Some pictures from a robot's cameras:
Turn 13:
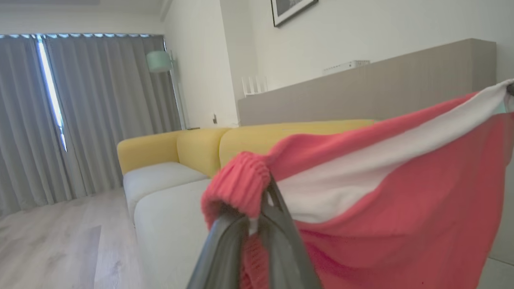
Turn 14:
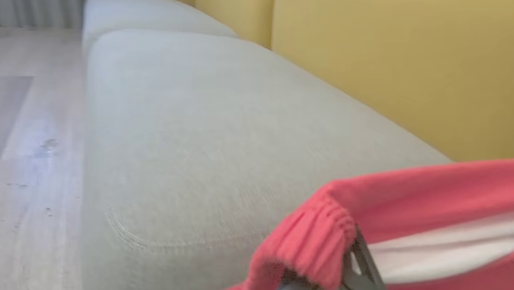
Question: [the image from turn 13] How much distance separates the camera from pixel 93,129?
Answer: approx. 9.8 feet

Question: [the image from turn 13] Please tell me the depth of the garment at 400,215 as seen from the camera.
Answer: approx. 0.5 feet

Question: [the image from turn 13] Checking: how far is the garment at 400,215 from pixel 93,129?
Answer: approx. 11.9 feet

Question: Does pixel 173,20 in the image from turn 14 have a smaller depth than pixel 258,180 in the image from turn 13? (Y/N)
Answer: N

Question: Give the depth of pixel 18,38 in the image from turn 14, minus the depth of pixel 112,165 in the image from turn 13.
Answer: -1.8 feet

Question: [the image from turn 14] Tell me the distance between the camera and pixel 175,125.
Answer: approx. 1.7 feet

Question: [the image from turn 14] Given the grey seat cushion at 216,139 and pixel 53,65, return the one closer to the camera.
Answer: the grey seat cushion at 216,139

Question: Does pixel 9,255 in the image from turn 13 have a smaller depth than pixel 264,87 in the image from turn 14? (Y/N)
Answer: N

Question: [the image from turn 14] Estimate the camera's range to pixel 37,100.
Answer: approx. 5.3 feet

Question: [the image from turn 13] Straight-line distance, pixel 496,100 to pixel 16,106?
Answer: approx. 12.6 feet

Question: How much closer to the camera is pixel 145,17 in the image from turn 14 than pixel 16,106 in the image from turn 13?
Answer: 3.5 feet

